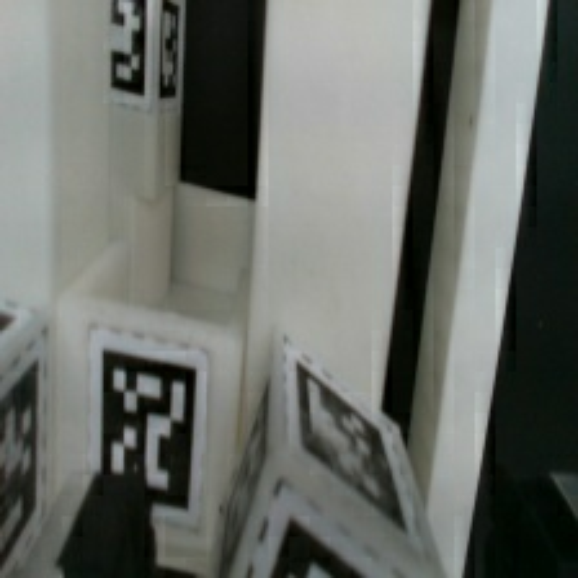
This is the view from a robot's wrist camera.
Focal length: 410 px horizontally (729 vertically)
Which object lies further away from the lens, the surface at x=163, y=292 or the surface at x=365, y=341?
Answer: The surface at x=163, y=292.
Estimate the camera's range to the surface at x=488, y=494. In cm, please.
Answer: Its depth is about 21.5cm.
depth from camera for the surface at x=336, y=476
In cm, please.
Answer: Close to 6.6cm.
